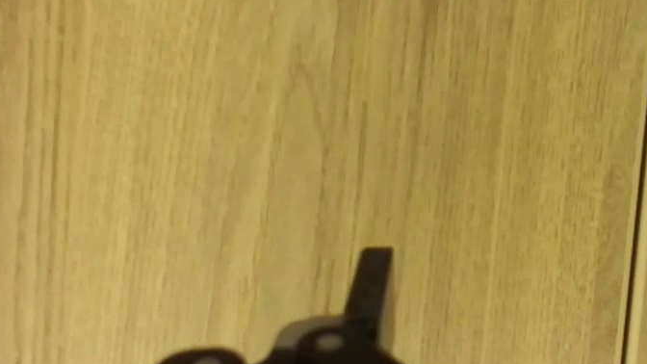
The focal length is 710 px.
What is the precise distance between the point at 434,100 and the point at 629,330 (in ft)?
0.376

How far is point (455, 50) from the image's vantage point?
25.9cm

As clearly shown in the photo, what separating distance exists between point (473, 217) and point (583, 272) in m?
0.047

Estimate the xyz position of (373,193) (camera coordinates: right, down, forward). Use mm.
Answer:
(19, 4, 263)

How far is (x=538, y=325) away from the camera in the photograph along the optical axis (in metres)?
0.258

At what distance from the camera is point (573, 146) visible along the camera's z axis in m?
0.254

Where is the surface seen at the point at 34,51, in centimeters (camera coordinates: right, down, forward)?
(-10.2, -4.7, 27.6)

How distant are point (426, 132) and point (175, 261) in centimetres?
10.3

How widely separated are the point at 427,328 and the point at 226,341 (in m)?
0.074

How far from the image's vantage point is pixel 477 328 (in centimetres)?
26.0

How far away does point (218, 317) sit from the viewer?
0.271 m

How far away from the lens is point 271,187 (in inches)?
10.51

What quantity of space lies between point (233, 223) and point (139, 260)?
0.120 feet

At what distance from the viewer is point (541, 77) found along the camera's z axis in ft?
0.837

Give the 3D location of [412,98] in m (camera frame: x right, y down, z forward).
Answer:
(0.033, -0.031, 0.261)

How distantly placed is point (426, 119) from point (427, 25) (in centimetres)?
3.5

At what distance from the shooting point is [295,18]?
265 mm

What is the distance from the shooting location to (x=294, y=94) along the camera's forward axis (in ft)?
0.871
